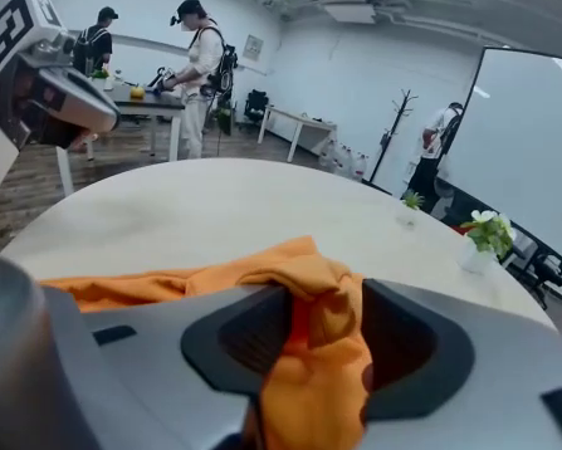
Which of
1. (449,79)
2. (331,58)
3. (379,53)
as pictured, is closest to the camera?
(449,79)

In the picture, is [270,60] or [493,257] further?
[270,60]

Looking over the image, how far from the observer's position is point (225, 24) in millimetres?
2836

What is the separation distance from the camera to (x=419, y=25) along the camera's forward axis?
4.068ft

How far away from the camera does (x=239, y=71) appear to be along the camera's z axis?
373.5 cm

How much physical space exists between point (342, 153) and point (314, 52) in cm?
253.9

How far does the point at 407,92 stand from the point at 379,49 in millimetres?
1096

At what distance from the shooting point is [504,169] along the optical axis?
0.466m

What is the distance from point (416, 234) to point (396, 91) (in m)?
3.088

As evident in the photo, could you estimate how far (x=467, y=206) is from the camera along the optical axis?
0.945 metres

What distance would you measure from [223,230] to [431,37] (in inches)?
151.44

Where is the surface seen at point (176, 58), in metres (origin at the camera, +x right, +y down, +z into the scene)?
(-2.474, -3.320, 3.006)

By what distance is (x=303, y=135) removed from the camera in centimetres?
377.3

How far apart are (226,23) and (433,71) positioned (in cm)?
438.4

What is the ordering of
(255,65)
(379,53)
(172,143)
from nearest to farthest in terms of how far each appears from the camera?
(172,143)
(379,53)
(255,65)

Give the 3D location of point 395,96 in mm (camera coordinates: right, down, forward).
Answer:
(1741, -2021, 2167)

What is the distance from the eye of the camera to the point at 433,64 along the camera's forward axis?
1.577 meters

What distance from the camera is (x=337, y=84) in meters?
2.860

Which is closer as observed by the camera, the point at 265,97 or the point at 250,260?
the point at 250,260

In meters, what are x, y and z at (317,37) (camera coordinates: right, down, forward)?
(0.562, -4.086, 2.871)

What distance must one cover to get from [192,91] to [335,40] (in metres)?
3.435

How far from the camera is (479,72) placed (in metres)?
0.438

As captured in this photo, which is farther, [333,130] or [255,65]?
[255,65]
